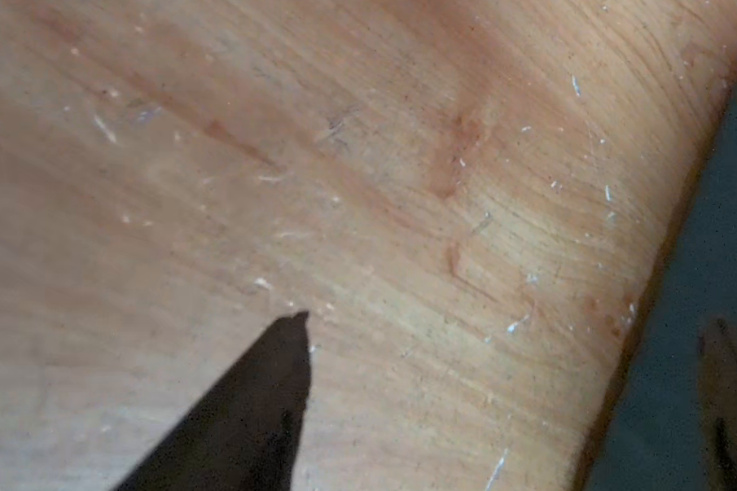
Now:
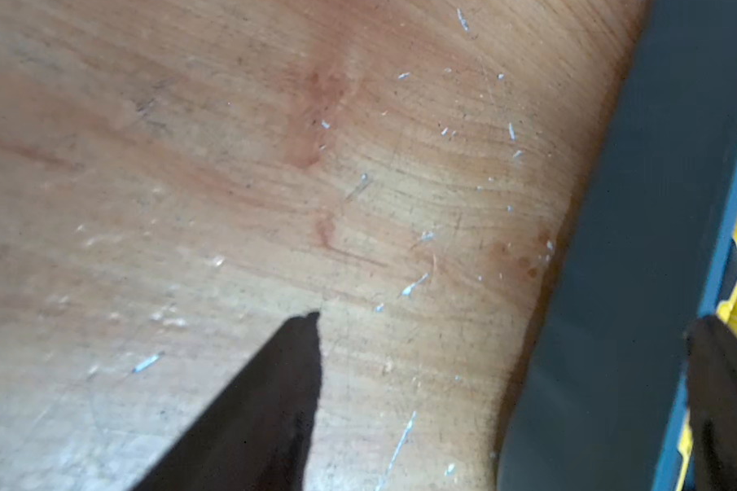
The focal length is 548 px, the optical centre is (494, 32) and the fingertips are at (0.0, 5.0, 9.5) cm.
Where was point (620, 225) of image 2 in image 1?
[706, 294]
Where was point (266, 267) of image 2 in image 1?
[404, 283]
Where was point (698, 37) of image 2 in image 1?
out of view
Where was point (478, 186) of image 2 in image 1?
[576, 239]
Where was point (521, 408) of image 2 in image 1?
[602, 466]
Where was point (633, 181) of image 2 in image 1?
[719, 254]
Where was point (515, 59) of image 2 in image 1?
[615, 128]
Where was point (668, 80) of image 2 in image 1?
out of view
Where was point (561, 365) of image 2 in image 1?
[646, 423]
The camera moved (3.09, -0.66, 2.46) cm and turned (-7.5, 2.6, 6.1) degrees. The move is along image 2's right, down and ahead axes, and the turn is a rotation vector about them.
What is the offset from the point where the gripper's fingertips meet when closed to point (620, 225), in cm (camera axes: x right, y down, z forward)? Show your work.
In image 1: (706, 294)
Lens distortion: small
Without the rotation = (706, 294) rotated by (7.5, -2.6, -6.1) degrees = (690, 187)
Parallax in x = 690 - 620 = 70 px
Pixels from centre = 690 - 494 = 196 px
Depth = (focal length * move right - pixels from centre * move ahead) / parallax = (548 * 3.09 - 196 * 2.46) / 70 = (1693.32 - 482.16) / 70 = 1211.16 / 70 = 17.3 cm
Right of the camera ~ 4.0 cm
Down from the camera ~ 5.7 cm
Offset = (right, down, depth) - fingertips = (4.0, 5.7, 17.3) - (0.0, 5.0, 9.5) = (4.0, 0.7, 7.8) cm
Between the fingers? no
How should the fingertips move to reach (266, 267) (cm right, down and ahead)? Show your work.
In image 1: (404, 283)
Lens distortion: small
Without the rotation = (404, 283) rotated by (7.5, -2.6, -6.1) degrees = (406, 211)
Parallax in x = 406 - 266 = 140 px
Pixels from centre = 406 - 494 = -88 px
Depth = (focal length * move right - pixels from centre * move ahead) / parallax = (548 * 3.09 - (-88) * 2.46) / 140 = (1693.32 - (-216.48)) / 140 = 1909.8 / 140 = 13.6 cm
Right of the camera ~ -5.7 cm
Down from the camera ~ 5.5 cm
Offset = (right, down, depth) - fingertips = (-5.7, 5.5, 13.6) - (0.0, 5.0, 9.5) = (-5.7, 0.5, 4.1) cm
Between the fingers? no
